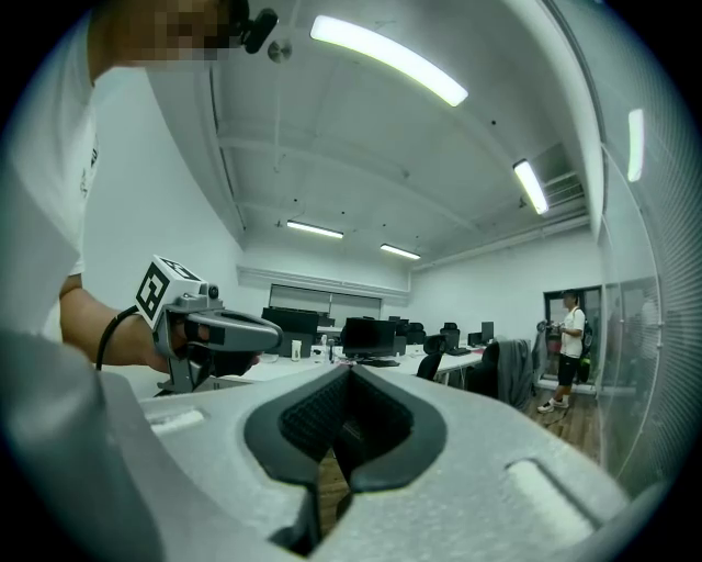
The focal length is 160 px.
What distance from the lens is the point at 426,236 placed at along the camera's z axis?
4365 mm

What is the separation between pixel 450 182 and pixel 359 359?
3.355 m

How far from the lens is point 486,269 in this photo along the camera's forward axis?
3459mm

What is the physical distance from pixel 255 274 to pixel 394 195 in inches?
158.01

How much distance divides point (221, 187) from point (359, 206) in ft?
9.540

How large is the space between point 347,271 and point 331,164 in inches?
126.54

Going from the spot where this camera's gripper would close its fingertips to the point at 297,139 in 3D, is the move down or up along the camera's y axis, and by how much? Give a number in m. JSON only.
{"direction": "up", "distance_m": 2.249}

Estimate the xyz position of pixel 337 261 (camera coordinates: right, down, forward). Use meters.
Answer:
(-0.497, -0.658, 5.021)

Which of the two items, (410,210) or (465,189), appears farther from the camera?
(410,210)

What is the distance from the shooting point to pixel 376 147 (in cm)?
215.0

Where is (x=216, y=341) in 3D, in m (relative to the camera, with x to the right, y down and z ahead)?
(-0.148, 0.063, 0.143)

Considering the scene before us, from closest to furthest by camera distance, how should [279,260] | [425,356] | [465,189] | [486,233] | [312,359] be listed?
[312,359] → [425,356] → [465,189] → [486,233] → [279,260]

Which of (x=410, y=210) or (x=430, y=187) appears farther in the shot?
(x=410, y=210)

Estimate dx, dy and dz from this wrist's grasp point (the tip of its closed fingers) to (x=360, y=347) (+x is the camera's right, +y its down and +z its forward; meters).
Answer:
(0.083, 0.657, 1.654)

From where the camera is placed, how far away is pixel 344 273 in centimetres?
506.3

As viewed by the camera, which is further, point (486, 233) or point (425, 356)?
point (486, 233)

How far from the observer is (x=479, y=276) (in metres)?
3.595

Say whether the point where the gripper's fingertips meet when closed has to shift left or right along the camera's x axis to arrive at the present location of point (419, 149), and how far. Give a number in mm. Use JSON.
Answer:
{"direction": "right", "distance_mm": 1043}

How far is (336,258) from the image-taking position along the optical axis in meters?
5.024

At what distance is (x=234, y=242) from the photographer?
329.3 centimetres

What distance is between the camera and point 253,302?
4273 mm

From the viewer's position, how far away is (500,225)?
3035 millimetres

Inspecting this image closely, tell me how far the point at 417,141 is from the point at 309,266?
12.933 feet

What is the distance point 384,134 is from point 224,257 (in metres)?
3.668

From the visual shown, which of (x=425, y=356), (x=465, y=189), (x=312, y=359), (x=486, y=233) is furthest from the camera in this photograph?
(x=486, y=233)

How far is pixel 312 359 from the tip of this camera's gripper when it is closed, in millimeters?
1756

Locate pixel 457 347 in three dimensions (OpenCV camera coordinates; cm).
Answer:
(184.4, 113.3, 253.4)
